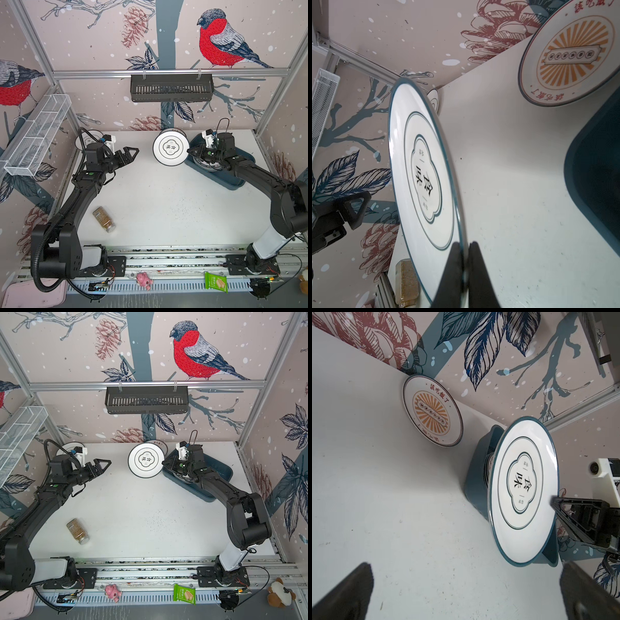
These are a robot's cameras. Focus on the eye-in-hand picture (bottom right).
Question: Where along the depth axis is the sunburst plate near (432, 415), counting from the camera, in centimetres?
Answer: Estimated at 47.0 cm.

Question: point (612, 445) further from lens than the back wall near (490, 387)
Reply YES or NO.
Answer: YES

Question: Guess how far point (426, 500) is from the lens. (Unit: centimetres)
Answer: Around 37.9 cm.

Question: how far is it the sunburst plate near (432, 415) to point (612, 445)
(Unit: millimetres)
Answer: Looks like 660 mm.

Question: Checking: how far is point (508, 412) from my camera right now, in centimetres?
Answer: Roughly 74.1 cm.

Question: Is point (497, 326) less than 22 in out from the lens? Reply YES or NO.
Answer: YES

